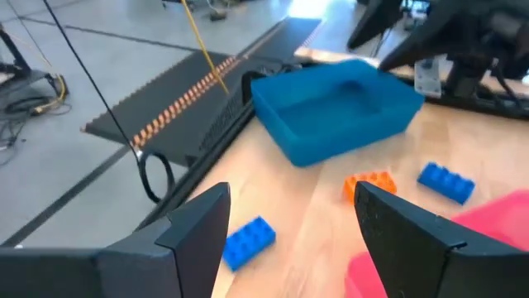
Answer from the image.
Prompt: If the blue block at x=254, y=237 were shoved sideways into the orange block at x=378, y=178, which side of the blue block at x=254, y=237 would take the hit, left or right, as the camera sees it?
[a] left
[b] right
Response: [b]

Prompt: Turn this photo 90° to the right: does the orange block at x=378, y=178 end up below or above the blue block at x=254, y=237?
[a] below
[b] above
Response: [a]

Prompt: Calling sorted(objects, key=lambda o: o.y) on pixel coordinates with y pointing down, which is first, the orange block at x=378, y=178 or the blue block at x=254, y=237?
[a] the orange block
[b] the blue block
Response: [a]

